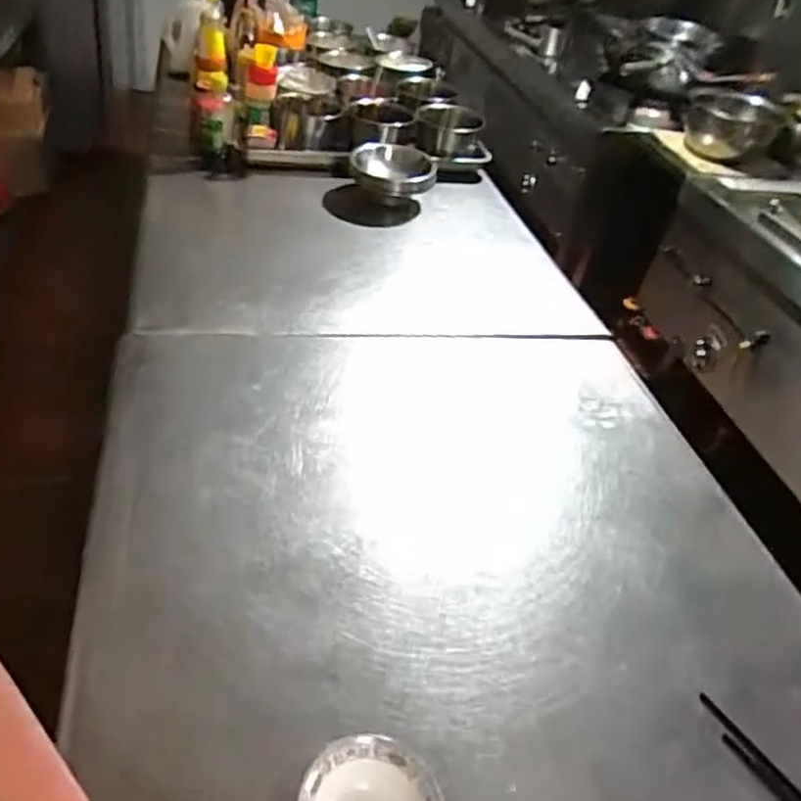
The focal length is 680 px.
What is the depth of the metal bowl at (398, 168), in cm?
139.0
